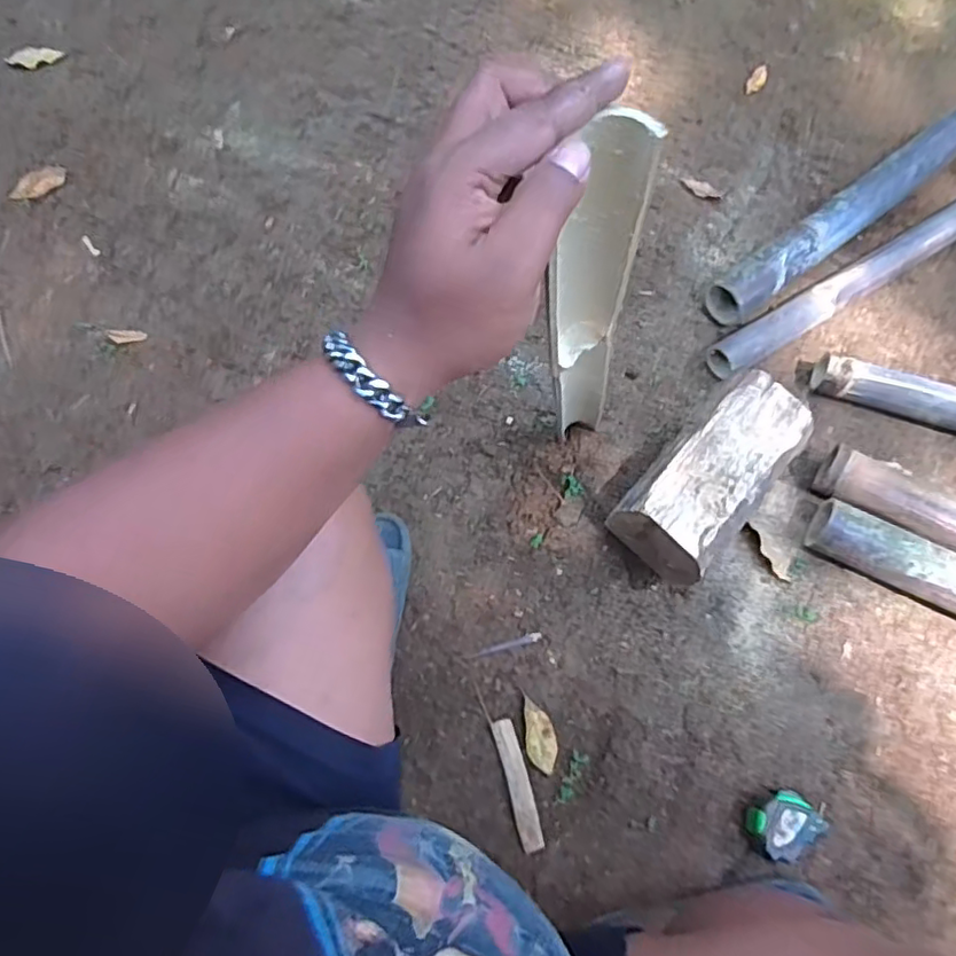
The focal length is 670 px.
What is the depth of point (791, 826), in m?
0.753
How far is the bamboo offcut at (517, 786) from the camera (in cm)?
79.5
